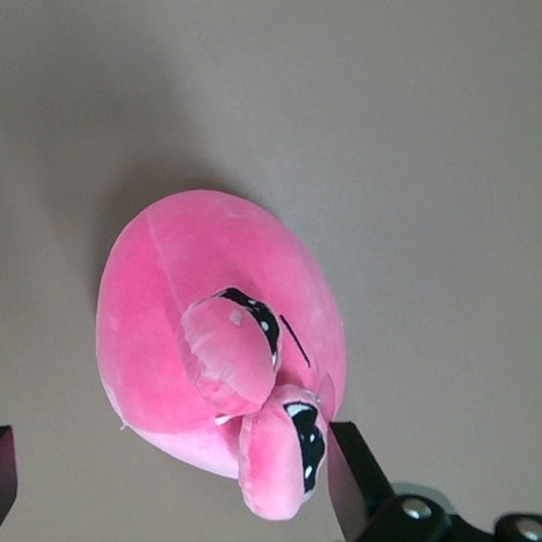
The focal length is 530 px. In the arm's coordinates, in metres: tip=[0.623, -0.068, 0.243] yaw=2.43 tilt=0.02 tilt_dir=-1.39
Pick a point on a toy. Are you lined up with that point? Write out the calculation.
Toy: pixel (218, 336)
Where the gripper would land: (181, 375)
Gap right in the image ≈ 0.015 m
Gap up in the image ≈ 0.017 m
Image right, in the arm's axes = (cos(yaw), sin(yaw)) = (cos(2.43), sin(2.43)) = (-0.757, 0.653)
Image up, in the arm's axes = (-sin(yaw), cos(yaw)) = (-0.653, -0.757)
Move = gap right × image right + gap up × image up = 0.015 × (-0.757, 0.653) + 0.017 × (-0.653, -0.757) = (-0.022, -0.003) m
Goal = tip + move = (0.623, -0.068) + (-0.022, -0.003) = (0.601, -0.071) m
Length of the move = √((-0.022)² + (-0.003)²) = 0.022 m
Lined up (within 0.02 m)? 0.022 ≥ 0.02, so no
